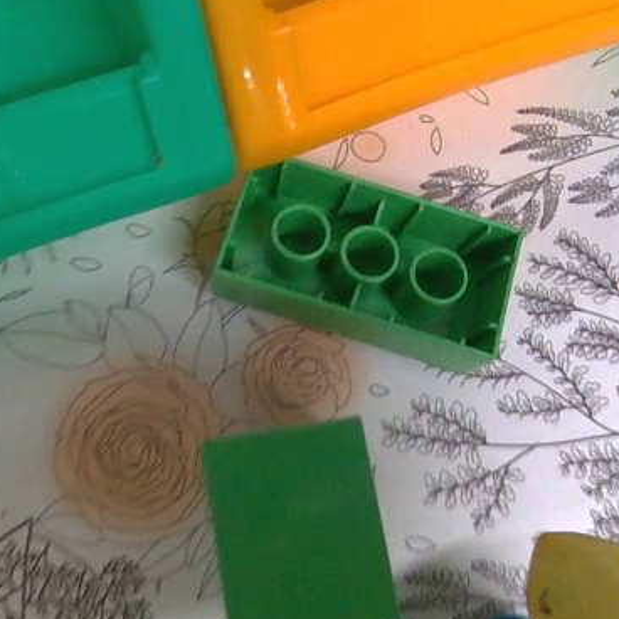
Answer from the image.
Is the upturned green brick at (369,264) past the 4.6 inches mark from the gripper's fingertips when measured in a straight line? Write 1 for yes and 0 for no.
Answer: 0
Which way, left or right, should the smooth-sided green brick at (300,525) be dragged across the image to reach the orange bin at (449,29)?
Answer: right
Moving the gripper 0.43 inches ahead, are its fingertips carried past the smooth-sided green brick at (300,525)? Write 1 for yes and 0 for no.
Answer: 0
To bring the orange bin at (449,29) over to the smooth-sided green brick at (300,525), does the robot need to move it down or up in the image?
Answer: down
